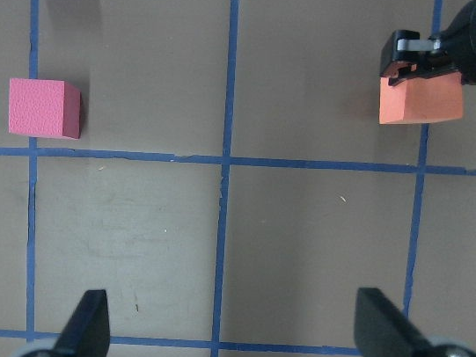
**For a student exercise: find the displacement, in the gripper frame, from the fingertips to the orange block at <418, 100>. I need it in millimeters. Roughly is fine.**
right by 207, up by 80, forward by 296

**For a student exercise: find the displacement, in the gripper frame, from the fingertips to the pink block at <42, 105>. I need it in millimeters. Roughly is fine.**
left by 191, up by 75, forward by 304

